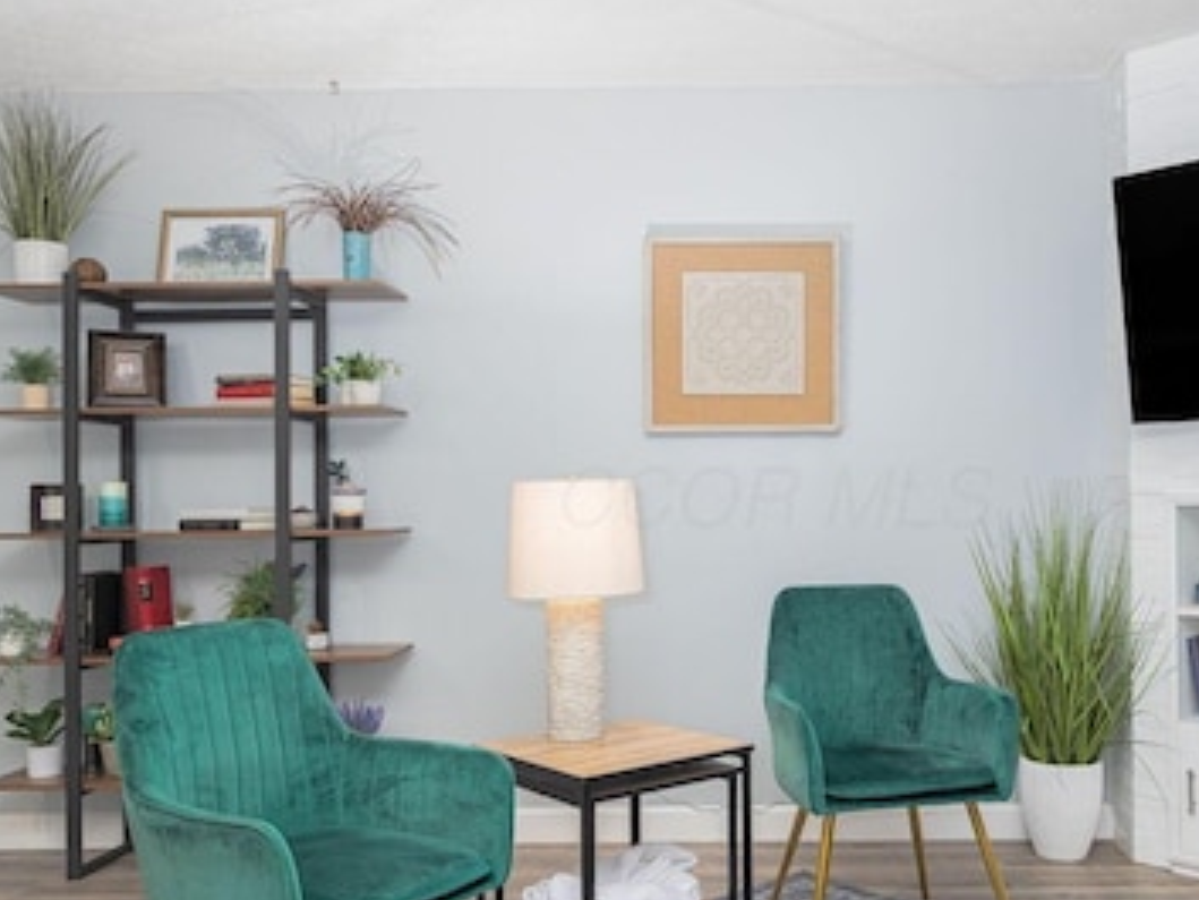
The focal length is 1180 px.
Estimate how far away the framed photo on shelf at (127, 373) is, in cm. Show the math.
Endpoints: (87, 368), (167, 368)
Real size ≈ 25.7 cm
Size in pixels = 167 − 87 = 80 px
Depth = focal length × real size ÷ size in pixels = 1180 × 25.7 ÷ 80 = 379.1 cm
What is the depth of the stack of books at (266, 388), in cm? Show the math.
Endpoints: (215, 387), (318, 390)
Real size ≈ 33.1 cm
Size in pixels = √((318 − 215)² + (390 − 387)²) = 103 px
Depth = focal length × real size ÷ size in pixels = 1180 × 33.1 ÷ 103 = 379.2 cm
